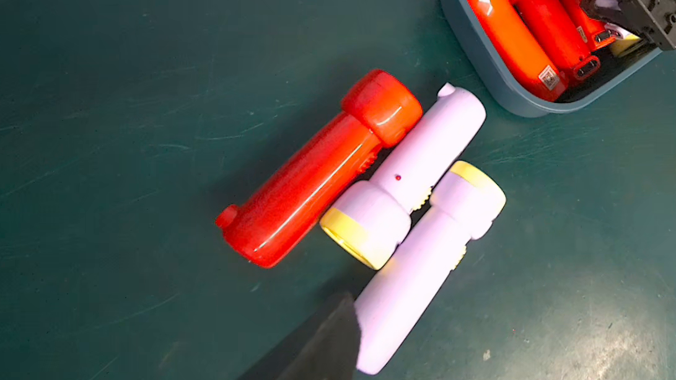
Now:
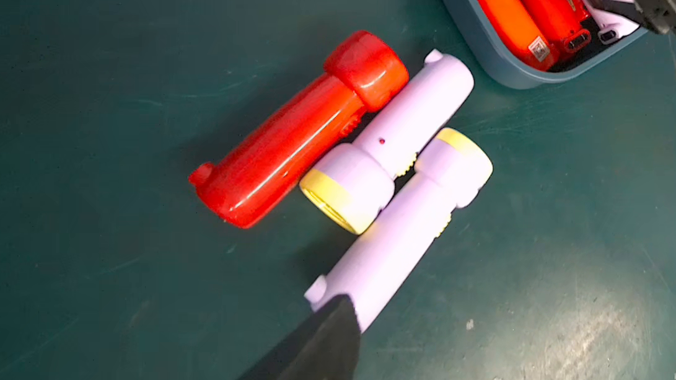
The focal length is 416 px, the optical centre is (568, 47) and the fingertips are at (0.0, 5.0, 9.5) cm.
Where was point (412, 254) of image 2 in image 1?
[429, 288]
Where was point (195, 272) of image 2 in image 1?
[222, 311]
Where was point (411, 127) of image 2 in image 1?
[426, 162]
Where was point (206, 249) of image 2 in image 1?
[231, 288]
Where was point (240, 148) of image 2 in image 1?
[263, 190]
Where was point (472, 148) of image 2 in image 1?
[485, 180]
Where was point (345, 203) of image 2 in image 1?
[363, 240]
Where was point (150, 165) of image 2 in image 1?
[179, 208]
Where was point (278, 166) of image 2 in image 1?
[299, 206]
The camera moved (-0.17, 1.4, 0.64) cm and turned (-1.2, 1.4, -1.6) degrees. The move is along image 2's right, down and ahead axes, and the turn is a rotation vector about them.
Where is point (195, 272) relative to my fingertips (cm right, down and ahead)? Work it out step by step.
Same point in image 1: (222, 311)
Lens distortion: small, but non-square pixels can throw off triangulation
Depth ~ 22.4 cm
Right of the camera ~ -20.2 cm
Down from the camera ~ 11.3 cm
Offset = (right, down, depth) - fingertips = (-20.2, 11.3, 22.4) - (0.0, 5.0, 9.5) = (-20.2, 6.3, 12.9) cm
Would closing now pinch that exact spot? no
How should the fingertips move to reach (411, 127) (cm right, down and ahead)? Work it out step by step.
Same point in image 1: (426, 162)
Lens distortion: small, but non-square pixels can throw off triangulation
Depth ~ 26.5 cm
Right of the camera ~ -10.0 cm
Down from the camera ~ 4.8 cm
Offset = (right, down, depth) - fingertips = (-10.0, 4.8, 26.5) - (0.0, 5.0, 9.5) = (-10.0, -0.2, 17.0) cm
Would closing now pinch that exact spot? no
